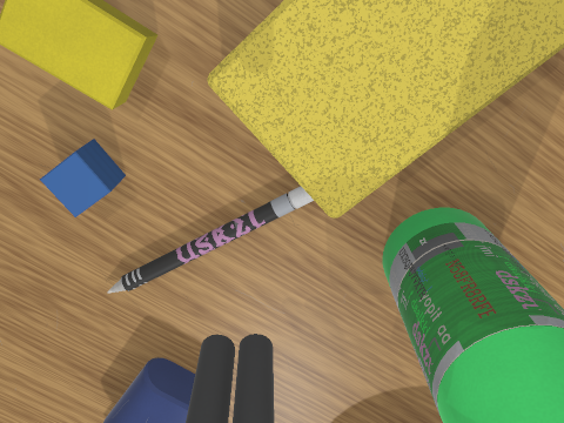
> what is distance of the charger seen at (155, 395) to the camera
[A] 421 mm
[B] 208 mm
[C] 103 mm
B
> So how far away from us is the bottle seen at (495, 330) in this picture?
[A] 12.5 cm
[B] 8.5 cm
A
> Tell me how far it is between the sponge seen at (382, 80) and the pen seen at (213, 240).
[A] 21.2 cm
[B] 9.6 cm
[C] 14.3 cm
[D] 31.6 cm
B
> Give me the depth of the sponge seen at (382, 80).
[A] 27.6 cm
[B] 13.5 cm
B
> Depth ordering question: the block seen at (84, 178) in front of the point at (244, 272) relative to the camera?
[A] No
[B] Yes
B
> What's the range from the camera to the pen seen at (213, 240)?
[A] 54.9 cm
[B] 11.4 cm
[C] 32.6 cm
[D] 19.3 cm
D
